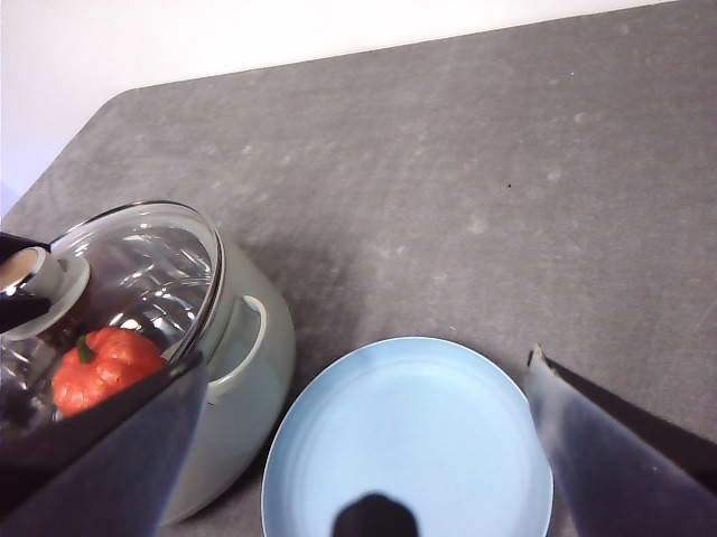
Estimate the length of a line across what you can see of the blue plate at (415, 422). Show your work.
Actual span ≈ 12.1 cm
Opposite edges: (407, 338), (407, 508)
Span in the image = 508 - 338 = 170 px
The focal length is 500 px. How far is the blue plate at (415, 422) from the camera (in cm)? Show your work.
Distance from the camera = focal length * actual span / span in the image = 500 * 12.1 / 170 = 35.6 cm
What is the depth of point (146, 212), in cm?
41.8
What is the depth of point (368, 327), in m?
0.45
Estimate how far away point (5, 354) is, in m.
0.40
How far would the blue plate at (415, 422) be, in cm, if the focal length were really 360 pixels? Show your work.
Distance from the camera = focal length * actual span / span in the image = 360 * 12.1 / 170 = 25.6 cm
